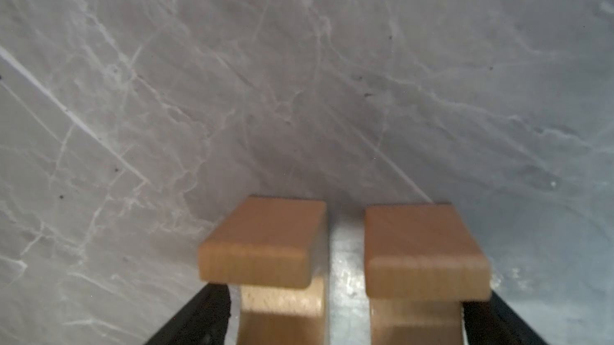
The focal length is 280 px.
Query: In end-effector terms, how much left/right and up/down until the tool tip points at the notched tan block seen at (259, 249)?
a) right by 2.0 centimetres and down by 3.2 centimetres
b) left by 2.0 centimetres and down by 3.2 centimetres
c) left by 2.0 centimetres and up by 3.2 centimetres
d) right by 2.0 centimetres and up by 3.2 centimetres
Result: c)
